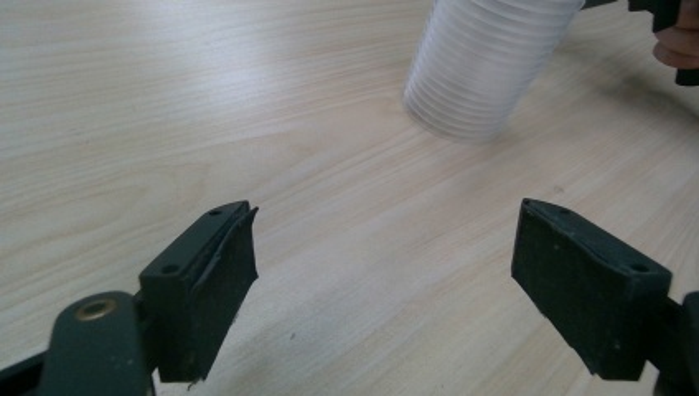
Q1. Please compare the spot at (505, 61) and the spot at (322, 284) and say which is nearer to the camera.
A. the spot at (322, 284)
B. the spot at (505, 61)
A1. A. the spot at (322, 284)

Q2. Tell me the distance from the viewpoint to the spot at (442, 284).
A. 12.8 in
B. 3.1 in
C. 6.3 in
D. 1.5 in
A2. C. 6.3 in

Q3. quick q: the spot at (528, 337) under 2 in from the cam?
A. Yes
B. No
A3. B. No

